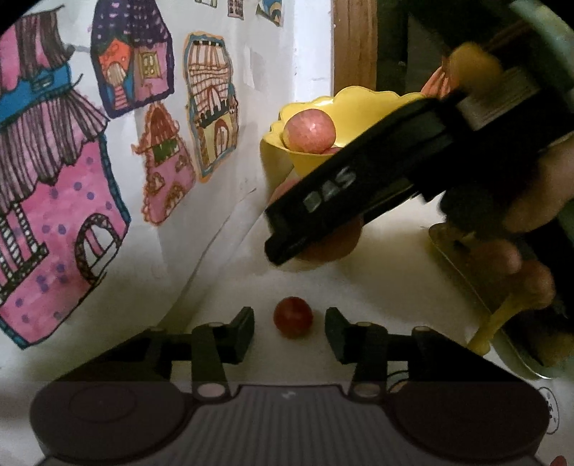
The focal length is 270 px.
Imagine walking toward the camera from a point far beyond both objects along its line of sight. Which would you reach second, the small red fruit seen at 293,314 or the red apple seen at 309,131?
The small red fruit.
Moving your eyes downward from the top of the picture, which do you hit first: the red apple or the small red fruit seen at 293,314?
The red apple.
Which is nearer to bumping into the bottom border of the picture: the red apple or the small red fruit seen at 293,314?
The small red fruit.
